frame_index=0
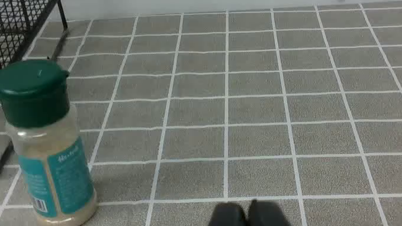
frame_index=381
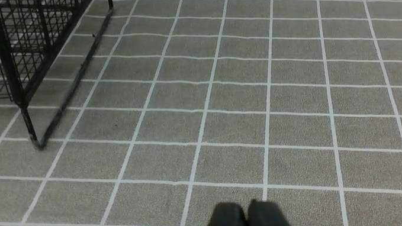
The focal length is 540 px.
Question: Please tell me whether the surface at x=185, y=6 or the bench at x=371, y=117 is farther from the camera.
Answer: The surface at x=185, y=6.

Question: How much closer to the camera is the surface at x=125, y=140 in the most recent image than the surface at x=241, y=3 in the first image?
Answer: 7.6 in.

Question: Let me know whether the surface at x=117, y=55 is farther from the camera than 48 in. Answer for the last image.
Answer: No.

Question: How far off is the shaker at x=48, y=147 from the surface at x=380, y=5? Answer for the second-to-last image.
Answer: 16.6 in.

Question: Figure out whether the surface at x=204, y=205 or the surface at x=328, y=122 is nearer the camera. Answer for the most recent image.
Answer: The surface at x=204, y=205.

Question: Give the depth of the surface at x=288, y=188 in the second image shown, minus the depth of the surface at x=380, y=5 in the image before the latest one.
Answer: -9.4 in.

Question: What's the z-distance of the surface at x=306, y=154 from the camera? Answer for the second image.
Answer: 14.7 in.

